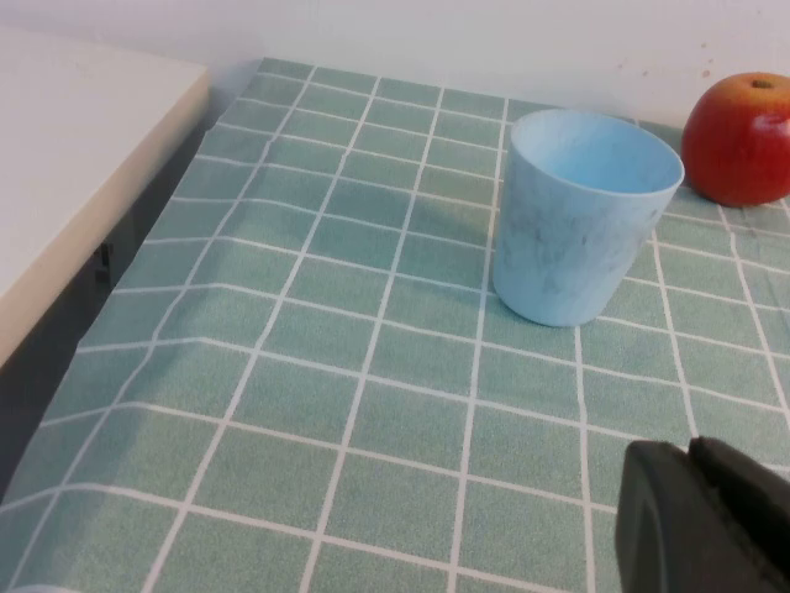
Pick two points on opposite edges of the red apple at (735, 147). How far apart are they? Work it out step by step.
Real span ≈ 8.5 cm
Endpoints: (735, 75), (735, 205)
Span in the image = 205 - 75 = 130 px
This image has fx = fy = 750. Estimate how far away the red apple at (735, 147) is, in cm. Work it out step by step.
Distance from the camera = focal length · real span / span in the image = 750 · 8.5 / 130 = 49.0 cm
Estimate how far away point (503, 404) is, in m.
0.348
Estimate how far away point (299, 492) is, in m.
0.296
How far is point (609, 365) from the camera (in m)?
0.379
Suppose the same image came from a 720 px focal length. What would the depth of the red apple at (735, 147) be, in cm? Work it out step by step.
Distance from the camera = focal length · real span / span in the image = 720 · 8.5 / 130 = 47.1 cm
